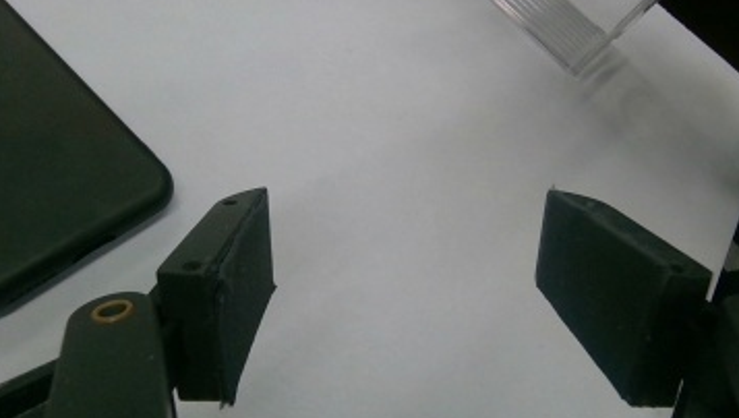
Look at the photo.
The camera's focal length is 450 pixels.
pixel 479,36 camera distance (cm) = 32
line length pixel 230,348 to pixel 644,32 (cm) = 49
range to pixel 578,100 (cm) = 33
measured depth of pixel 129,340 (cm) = 6
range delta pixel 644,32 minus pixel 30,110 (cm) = 27
